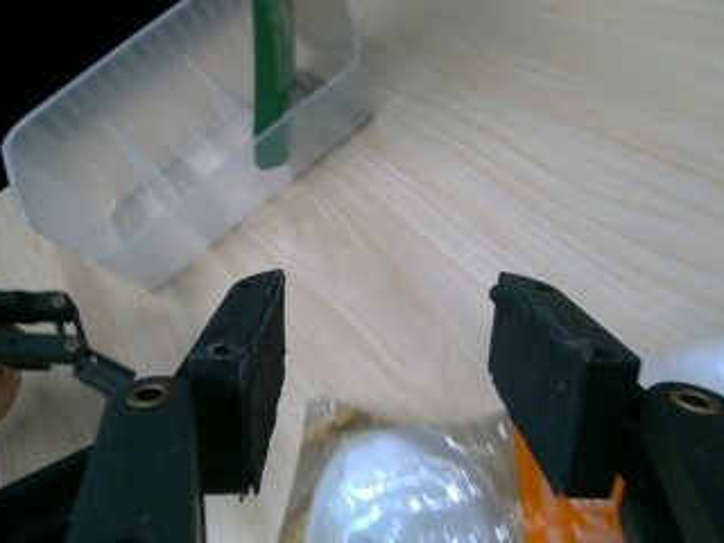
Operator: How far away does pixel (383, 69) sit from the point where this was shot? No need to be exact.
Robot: 0.39 m.
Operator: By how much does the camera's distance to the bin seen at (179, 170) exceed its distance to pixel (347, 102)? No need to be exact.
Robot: 0.08 m.
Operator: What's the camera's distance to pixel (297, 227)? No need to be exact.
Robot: 0.32 m.
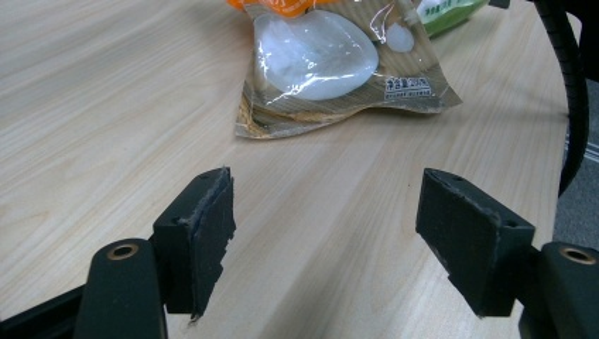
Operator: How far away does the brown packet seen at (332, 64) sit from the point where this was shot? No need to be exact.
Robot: 0.20 m.
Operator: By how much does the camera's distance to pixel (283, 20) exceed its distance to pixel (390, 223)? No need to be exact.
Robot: 0.05 m.
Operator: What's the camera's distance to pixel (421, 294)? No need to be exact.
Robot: 0.15 m.
